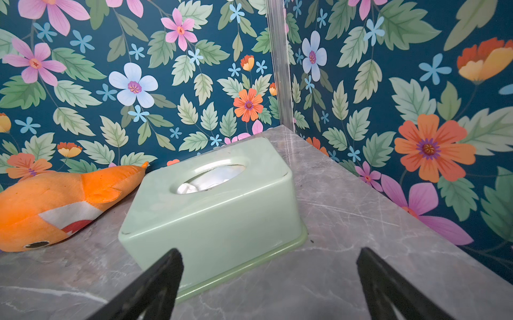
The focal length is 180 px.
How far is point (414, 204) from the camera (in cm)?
26.7
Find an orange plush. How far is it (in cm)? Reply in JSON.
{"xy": [55, 204], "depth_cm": 26.3}
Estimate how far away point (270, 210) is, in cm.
18.6
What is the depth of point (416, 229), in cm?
23.6
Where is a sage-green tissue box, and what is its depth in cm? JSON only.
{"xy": [216, 200], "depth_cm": 17.4}
